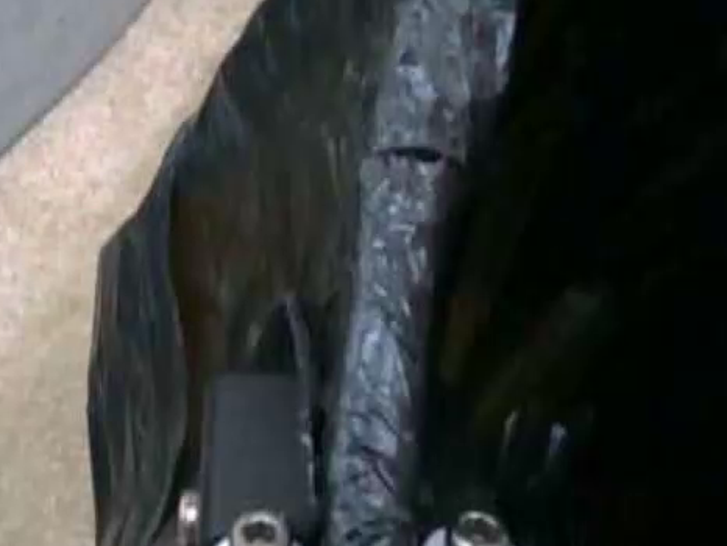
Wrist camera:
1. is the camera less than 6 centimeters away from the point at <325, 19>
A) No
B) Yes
A
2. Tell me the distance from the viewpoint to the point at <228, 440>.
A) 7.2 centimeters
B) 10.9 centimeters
B
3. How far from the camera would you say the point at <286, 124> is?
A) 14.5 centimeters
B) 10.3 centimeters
A
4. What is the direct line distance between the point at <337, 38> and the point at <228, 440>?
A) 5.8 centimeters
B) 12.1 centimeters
A
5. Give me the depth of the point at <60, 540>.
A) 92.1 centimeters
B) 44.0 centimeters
B
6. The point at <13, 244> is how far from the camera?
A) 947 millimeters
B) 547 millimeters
B
